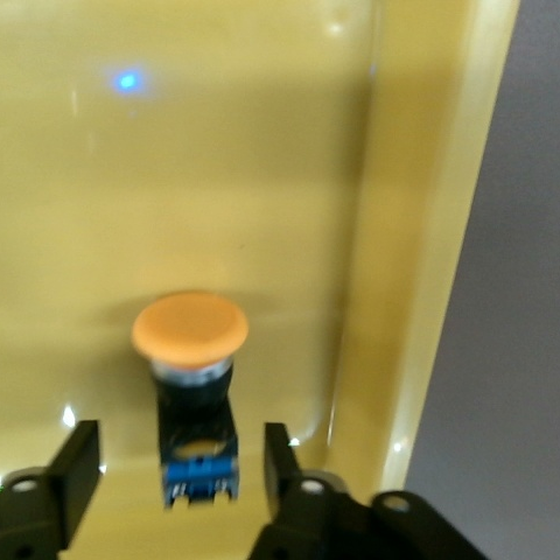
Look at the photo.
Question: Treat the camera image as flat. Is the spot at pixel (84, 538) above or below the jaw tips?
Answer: below

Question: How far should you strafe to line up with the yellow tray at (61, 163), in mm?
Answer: left 39 millimeters

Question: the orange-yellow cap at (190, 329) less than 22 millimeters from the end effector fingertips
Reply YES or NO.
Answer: NO

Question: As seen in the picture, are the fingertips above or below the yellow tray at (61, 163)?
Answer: below

